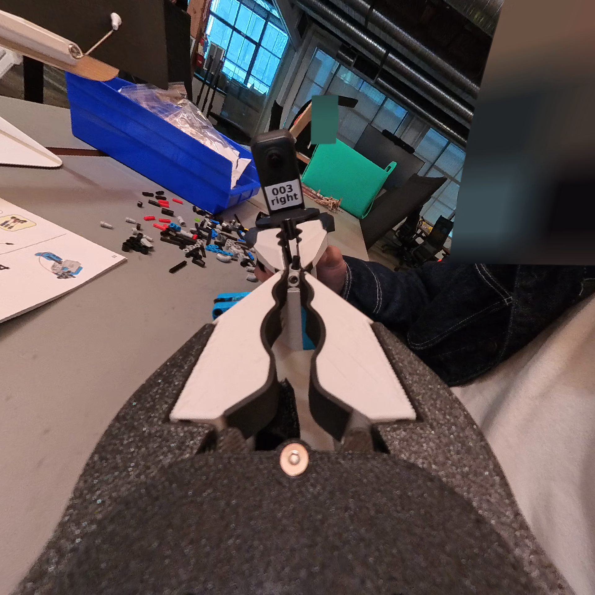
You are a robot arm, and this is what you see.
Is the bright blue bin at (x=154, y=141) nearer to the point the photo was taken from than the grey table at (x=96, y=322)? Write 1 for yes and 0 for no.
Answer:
0
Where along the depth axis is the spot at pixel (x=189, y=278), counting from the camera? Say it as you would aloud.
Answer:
twenty-nine centimetres
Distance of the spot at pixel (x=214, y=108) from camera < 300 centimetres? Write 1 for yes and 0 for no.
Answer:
0
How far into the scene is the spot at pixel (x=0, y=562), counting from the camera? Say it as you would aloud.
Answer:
ten centimetres
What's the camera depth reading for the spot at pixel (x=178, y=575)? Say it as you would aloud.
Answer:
four centimetres
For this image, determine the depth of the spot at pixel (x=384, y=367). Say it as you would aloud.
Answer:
eight centimetres
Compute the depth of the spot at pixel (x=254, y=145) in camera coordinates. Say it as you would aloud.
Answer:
twenty-five centimetres
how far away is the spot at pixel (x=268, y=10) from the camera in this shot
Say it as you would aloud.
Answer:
four hundred ninety-two centimetres
